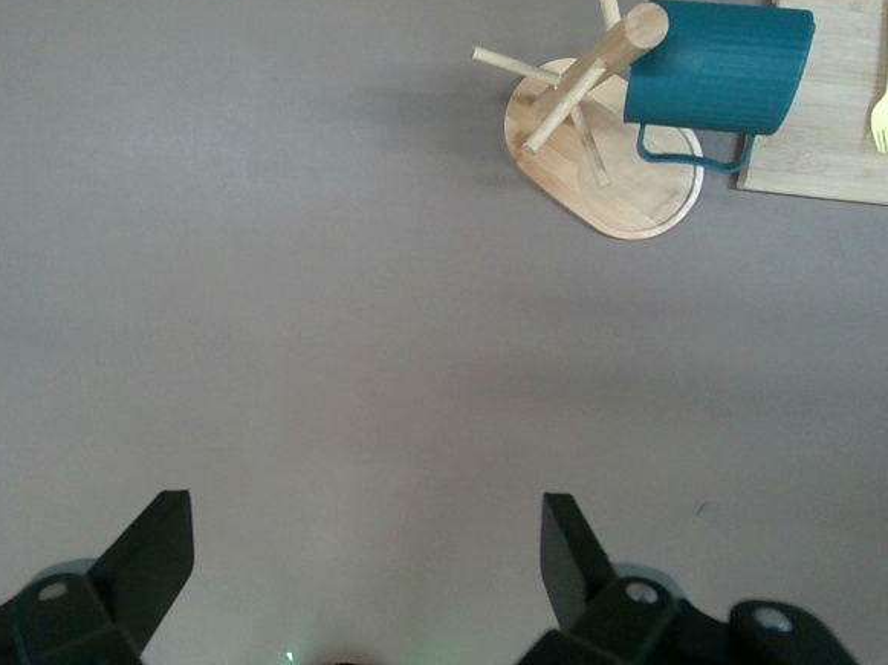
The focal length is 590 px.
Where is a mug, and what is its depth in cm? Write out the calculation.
Position in the image: (723, 72)
Opposite edges: (631, 71), (793, 95)
Span in pixels = √((793 - 631)² + (95 - 71)²) = 164 px
Physical span ≈ 9.7 cm
Depth = focal length × physical span / span in pixels = 590 × 9.7 / 164 = 34.9 cm
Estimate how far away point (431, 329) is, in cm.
65.1
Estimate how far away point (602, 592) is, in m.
0.109
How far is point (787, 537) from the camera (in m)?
0.679
